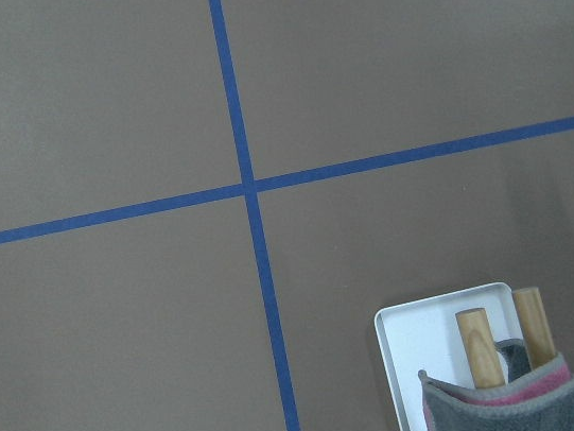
Query: i need the depth for the spot at (353,14)
Result: 0.412 meters
Query: i need the depth for the spot at (465,376)
Result: 0.369 meters
Query: i need the depth for the spot at (37,208)
Result: 0.403 meters
Query: i need the depth for the spot at (63,148)
Result: 0.409 meters
